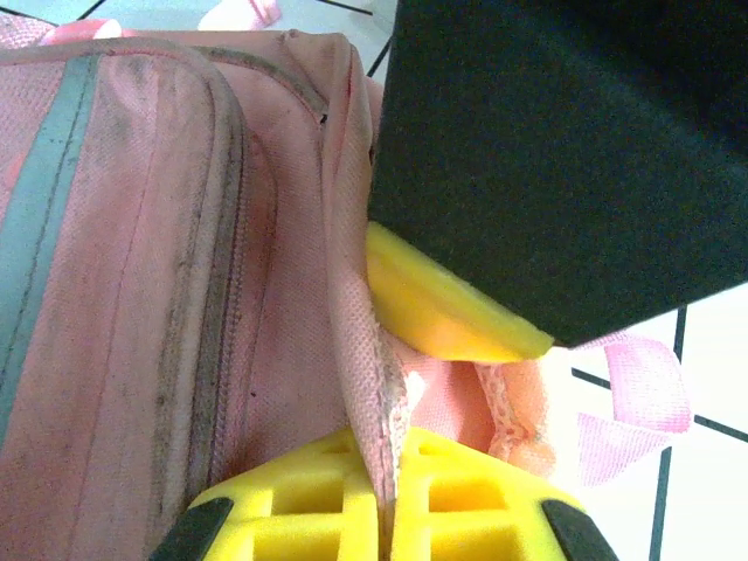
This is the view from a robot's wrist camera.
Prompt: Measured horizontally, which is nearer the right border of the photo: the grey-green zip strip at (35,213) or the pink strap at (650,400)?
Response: the pink strap

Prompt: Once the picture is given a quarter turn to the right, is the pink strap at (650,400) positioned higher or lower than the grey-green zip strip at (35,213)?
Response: lower

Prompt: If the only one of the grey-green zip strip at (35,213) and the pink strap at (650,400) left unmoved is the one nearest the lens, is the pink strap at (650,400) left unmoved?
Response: no

